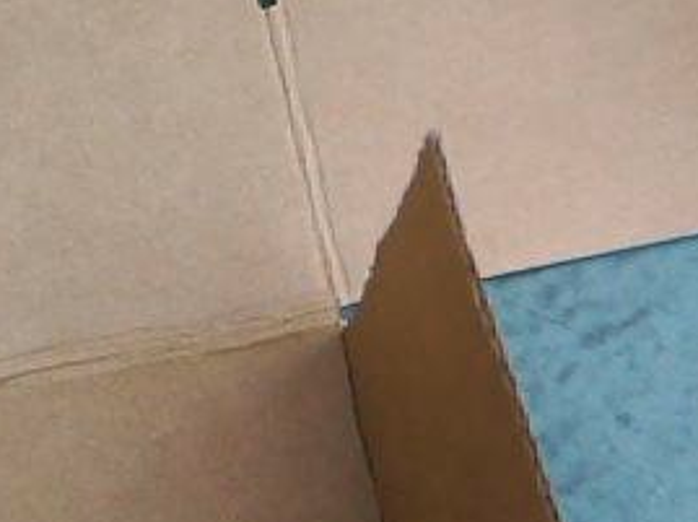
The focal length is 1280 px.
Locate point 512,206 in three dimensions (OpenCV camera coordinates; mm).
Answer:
(33, -11, 255)

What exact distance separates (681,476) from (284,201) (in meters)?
0.095

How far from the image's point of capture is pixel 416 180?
18.1 centimetres

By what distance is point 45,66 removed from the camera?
0.255m

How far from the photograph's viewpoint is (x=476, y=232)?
0.253 meters

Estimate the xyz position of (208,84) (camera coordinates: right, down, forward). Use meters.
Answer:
(-0.027, -0.034, 0.255)

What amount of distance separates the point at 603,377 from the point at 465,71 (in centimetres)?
6.7

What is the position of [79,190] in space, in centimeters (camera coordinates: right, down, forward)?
(-5.2, -1.3, 25.1)

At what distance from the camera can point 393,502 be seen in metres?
0.231

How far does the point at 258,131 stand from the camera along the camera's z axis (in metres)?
0.254

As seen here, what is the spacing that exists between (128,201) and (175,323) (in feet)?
0.083

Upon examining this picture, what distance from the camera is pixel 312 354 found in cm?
24.8

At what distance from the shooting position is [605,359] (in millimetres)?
251

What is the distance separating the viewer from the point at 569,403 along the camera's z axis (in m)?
0.249

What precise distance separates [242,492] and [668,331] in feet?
0.294

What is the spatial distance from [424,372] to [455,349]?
2.0cm

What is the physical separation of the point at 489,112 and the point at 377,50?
25mm

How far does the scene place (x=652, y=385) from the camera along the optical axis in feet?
0.823
